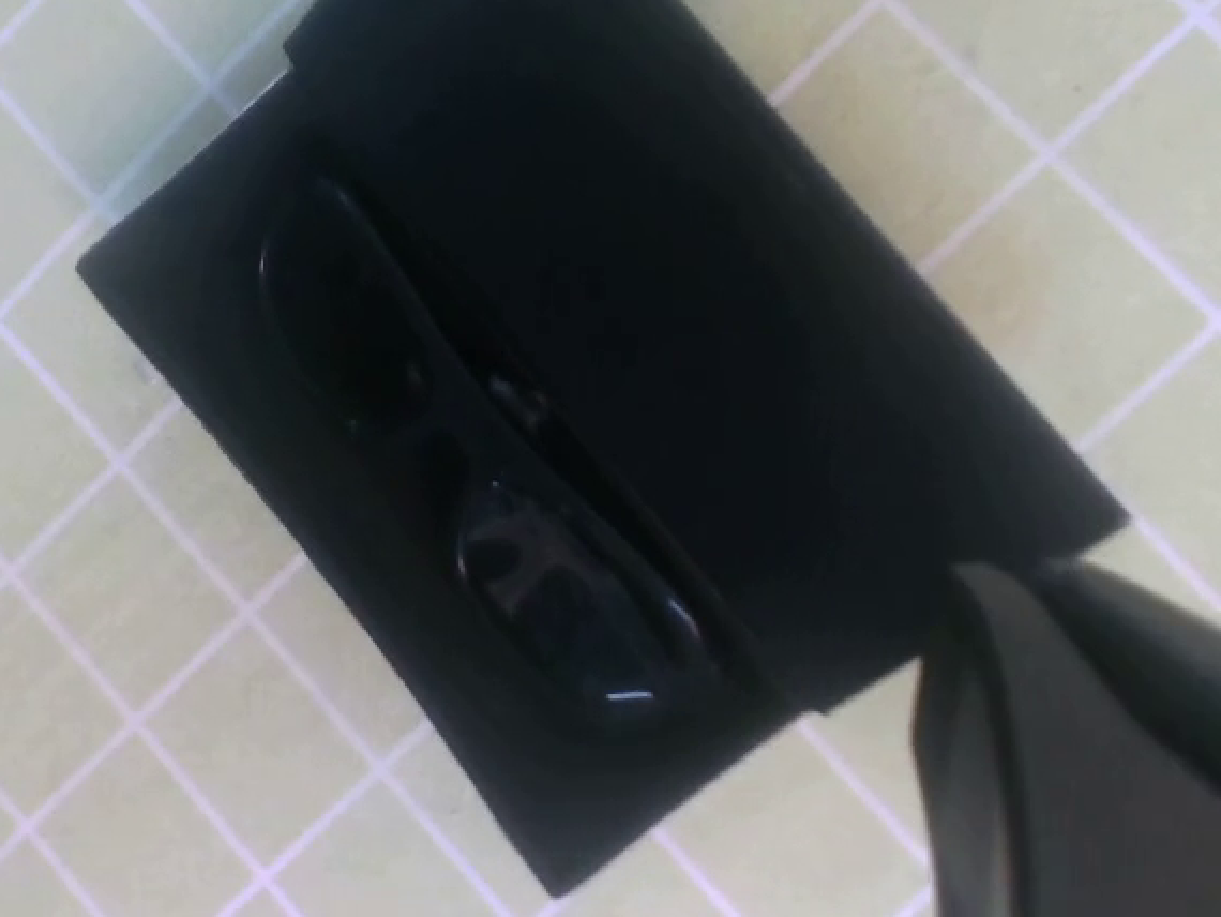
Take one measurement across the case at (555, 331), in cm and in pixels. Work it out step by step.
Real span ≈ 16.8 cm
Opposite edges: (311, 10), (837, 702)
Span in the image = √((837 - 311)² + (702 - 10)²) = 869 px
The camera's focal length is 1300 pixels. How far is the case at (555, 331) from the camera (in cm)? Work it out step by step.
Depth = focal length × real span / span in the image = 1300 × 16.8 / 869 = 25.1 cm
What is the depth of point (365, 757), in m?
0.299
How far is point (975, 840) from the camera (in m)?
0.106
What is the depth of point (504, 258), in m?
0.250
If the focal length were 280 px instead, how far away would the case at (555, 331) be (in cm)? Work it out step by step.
Depth = focal length × real span / span in the image = 280 × 16.8 / 869 = 5.4 cm
